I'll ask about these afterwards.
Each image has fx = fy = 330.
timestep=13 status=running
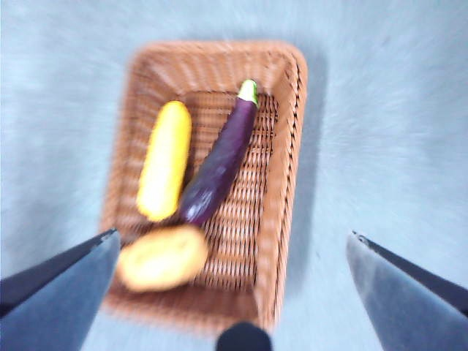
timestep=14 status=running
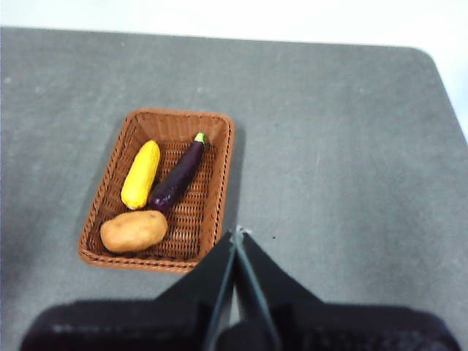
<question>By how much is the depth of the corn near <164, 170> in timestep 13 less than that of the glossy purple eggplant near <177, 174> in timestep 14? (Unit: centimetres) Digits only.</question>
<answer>18.5</answer>
